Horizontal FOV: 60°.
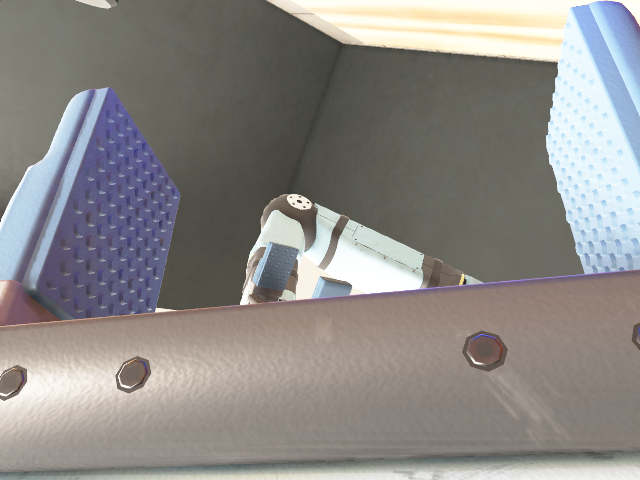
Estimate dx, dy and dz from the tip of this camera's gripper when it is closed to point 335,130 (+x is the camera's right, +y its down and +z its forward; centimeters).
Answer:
(12.9, -91.3, 460.9)

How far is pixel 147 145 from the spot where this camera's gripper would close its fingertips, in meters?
0.05

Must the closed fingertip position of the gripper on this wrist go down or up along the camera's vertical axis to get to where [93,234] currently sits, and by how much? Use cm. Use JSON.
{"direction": "down", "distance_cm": 2.8}

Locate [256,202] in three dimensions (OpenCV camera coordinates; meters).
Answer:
(-0.569, -0.336, 4.939)

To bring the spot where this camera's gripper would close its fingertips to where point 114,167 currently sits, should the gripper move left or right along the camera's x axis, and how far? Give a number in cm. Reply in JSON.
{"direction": "left", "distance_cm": 4.9}

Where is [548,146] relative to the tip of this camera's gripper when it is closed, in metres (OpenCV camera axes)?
(0.050, 0.006, 0.003)

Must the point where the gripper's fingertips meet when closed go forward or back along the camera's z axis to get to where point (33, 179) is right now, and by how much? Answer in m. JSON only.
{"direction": "back", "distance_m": 0.021}

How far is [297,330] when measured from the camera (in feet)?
0.23

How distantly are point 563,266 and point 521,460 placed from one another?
3167 mm

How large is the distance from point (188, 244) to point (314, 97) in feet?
5.59

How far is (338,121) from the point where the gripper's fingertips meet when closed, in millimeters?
4709

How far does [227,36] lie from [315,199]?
1.49 meters

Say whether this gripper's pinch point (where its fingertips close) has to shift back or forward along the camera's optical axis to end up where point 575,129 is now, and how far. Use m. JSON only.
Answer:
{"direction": "back", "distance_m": 0.020}

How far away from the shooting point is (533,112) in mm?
3275

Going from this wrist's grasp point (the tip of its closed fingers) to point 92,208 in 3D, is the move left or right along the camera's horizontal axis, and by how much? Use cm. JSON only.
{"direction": "left", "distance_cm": 5.0}

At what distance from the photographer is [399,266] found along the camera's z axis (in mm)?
882

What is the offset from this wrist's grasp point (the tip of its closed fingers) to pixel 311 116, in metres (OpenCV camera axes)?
(-0.081, -1.083, 4.831)

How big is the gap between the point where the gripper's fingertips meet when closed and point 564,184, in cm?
5.2

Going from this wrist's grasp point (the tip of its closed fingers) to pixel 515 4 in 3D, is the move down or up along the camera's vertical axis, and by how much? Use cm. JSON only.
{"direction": "up", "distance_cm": 15.4}

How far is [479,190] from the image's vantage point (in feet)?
11.37
